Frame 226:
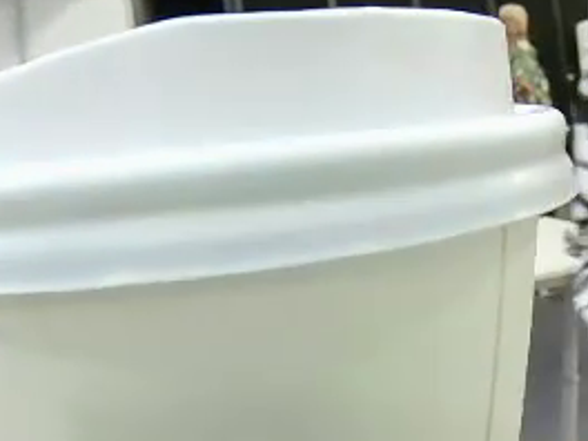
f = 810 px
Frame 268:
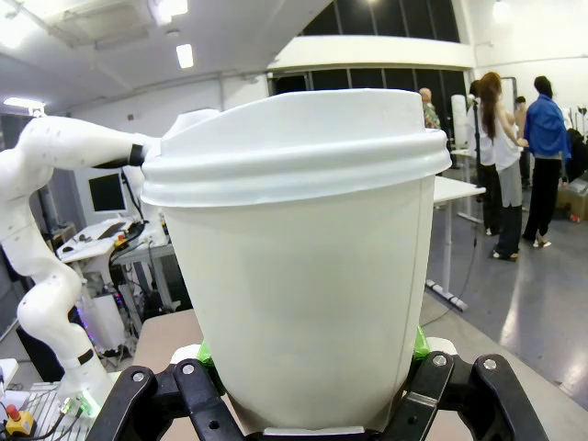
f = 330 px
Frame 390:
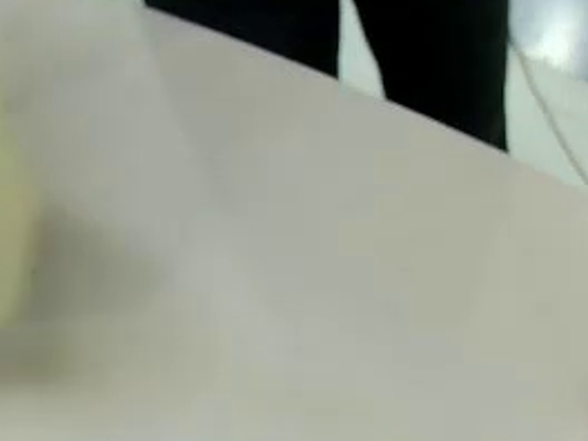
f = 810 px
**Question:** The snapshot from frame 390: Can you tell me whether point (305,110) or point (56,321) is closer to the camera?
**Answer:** point (56,321)

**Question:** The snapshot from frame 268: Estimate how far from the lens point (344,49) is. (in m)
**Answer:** 5.78

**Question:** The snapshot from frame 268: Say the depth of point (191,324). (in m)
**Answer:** 0.90

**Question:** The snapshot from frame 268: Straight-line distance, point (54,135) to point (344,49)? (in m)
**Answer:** 6.35

